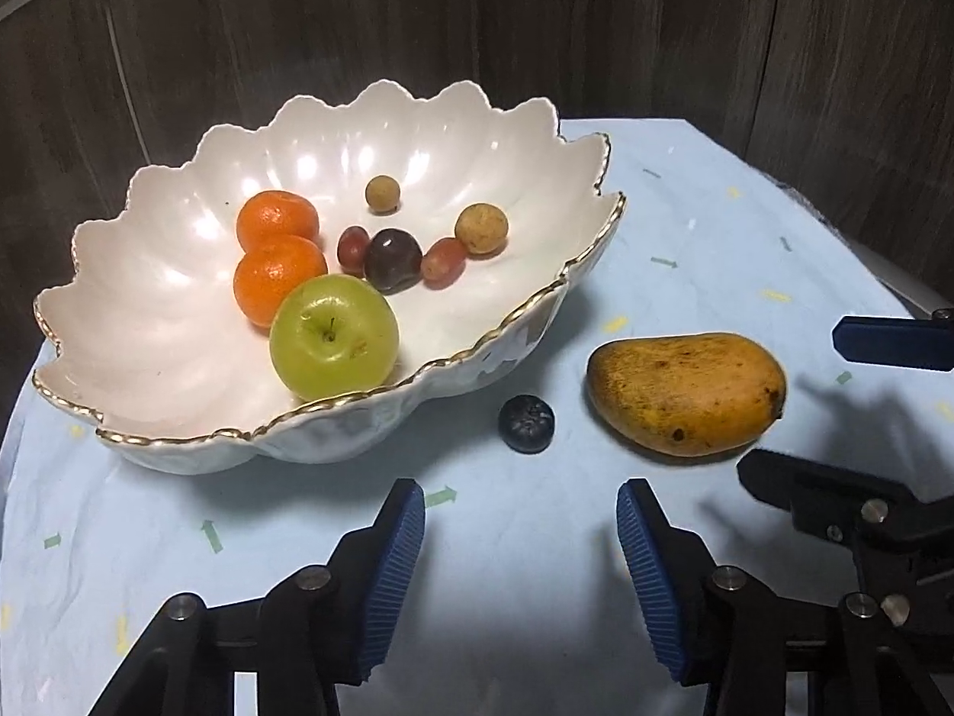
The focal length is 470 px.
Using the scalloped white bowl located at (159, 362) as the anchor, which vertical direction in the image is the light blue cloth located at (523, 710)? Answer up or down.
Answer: down
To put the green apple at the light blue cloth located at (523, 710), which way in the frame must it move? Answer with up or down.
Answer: down
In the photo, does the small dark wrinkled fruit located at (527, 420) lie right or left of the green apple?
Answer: right
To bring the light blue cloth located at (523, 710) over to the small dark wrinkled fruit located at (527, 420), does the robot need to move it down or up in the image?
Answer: up
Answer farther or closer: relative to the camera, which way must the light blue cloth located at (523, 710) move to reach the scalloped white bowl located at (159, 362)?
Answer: farther
